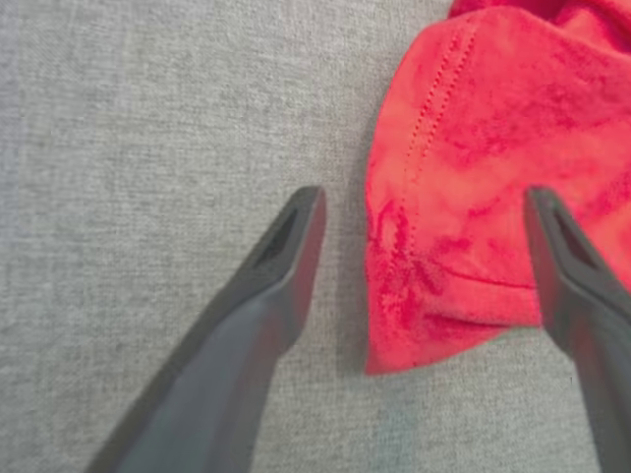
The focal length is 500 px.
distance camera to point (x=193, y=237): 14 centimetres
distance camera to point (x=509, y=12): 14 centimetres
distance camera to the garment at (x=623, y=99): 15 centimetres
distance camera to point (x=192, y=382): 7 centimetres
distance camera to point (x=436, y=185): 14 centimetres
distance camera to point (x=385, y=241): 13 centimetres
